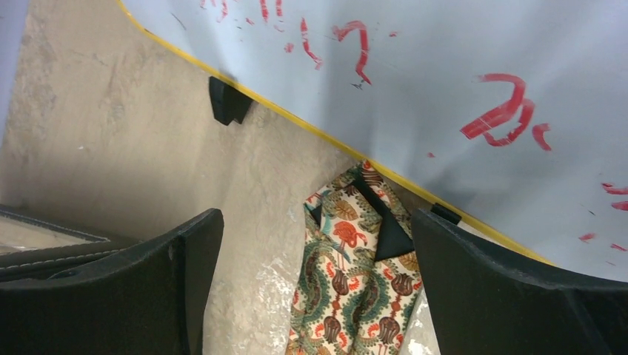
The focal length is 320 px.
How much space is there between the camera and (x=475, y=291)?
8.9 cm

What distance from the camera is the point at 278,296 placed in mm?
234

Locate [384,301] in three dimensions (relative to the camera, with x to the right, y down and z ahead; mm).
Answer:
(39, 72, 194)

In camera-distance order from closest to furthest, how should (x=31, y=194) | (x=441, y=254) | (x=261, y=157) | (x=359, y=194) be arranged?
(x=441, y=254)
(x=359, y=194)
(x=261, y=157)
(x=31, y=194)

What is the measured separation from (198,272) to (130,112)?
0.23 m

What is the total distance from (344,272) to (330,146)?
0.263 feet

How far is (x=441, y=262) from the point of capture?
114mm

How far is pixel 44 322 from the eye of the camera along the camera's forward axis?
0.05m

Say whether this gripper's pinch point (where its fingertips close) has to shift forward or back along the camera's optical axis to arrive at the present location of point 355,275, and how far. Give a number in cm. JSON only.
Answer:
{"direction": "forward", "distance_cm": 4.0}

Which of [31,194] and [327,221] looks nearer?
[327,221]

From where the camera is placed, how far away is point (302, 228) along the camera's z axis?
0.22 metres

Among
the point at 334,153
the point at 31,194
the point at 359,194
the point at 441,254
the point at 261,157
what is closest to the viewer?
the point at 441,254

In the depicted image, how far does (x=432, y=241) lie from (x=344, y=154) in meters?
0.10

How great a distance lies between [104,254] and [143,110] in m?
0.14

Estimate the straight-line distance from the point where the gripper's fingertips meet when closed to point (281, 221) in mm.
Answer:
85

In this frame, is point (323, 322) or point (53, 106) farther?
point (53, 106)

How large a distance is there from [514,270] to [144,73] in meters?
0.31

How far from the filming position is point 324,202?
19.4 cm

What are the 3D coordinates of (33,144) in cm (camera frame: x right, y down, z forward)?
(-32.1, -4.3, 35.6)

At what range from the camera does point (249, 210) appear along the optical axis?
239 mm

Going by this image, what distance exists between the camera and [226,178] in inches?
9.71

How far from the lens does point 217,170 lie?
0.821 ft

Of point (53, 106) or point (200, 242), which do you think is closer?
point (200, 242)

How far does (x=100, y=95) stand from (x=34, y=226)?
0.13 m

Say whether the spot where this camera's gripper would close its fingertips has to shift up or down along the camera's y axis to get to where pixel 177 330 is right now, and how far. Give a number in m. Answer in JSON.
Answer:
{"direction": "down", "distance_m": 0.032}

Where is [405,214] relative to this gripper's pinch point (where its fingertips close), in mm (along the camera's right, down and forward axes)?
(51, 3, 37)

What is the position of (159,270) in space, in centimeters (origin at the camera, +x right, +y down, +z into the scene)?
(-4.6, 2.5, 9.1)
